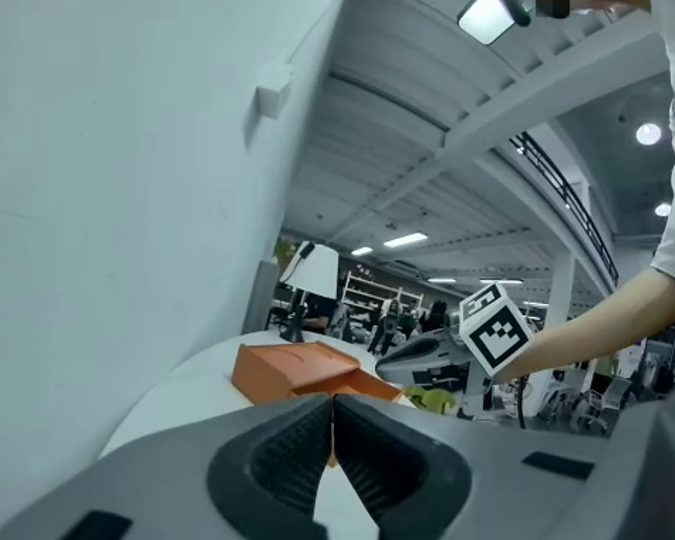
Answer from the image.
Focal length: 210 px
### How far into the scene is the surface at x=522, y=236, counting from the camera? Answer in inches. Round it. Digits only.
104

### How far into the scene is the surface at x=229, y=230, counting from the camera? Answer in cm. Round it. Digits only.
49

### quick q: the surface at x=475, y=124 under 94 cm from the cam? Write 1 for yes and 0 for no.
0

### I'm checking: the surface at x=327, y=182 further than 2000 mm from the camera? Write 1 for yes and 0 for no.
1

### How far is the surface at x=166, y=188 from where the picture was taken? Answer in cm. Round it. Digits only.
20

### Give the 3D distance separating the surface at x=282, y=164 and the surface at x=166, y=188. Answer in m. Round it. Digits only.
0.89

